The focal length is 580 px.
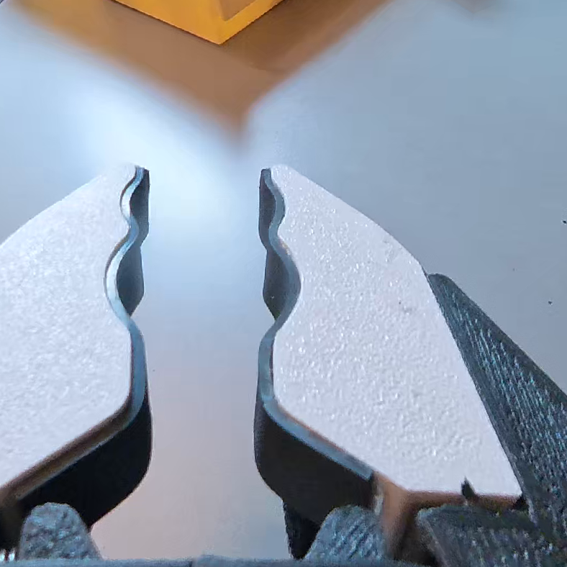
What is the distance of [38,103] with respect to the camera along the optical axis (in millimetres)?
328

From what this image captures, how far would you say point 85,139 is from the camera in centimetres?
30.4

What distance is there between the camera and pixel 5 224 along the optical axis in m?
0.274

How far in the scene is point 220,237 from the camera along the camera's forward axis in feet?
0.844

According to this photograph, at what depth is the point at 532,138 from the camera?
0.272 meters

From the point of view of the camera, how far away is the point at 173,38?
13.89 inches

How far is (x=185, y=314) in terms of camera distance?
0.237 metres

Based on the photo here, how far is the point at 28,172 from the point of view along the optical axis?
11.58 inches
